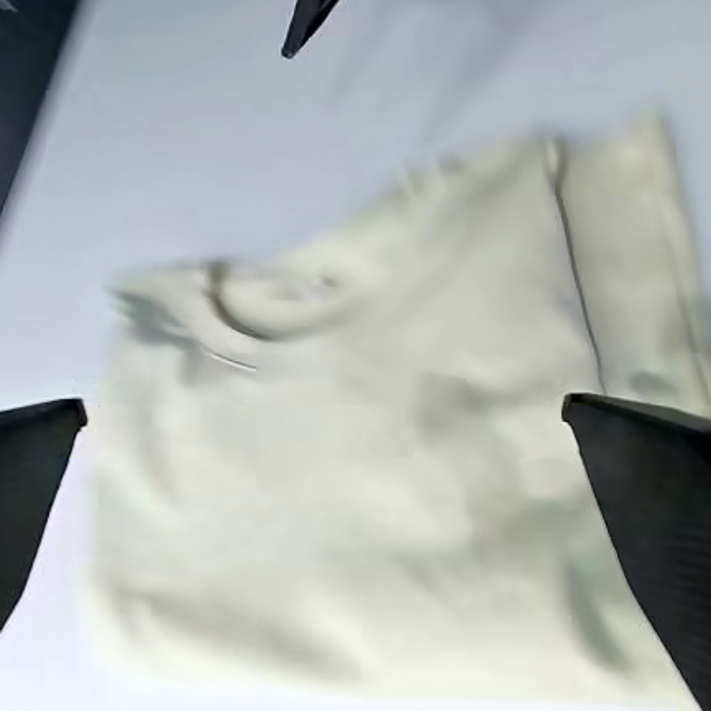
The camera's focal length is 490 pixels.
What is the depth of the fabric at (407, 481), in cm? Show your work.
Physical size: about 27.4 cm
Opposite edges: (396, 691), (424, 171)
Apparent size = sqrt((424 - 396)^2 + (691 - 171)^2) = 521 px
Distance = focal length * physical size / apparent size = 490 * 27.4 / 521 = 25.8 cm
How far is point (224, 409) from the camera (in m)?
0.311
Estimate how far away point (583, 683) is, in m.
0.167
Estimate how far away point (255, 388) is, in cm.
30.4
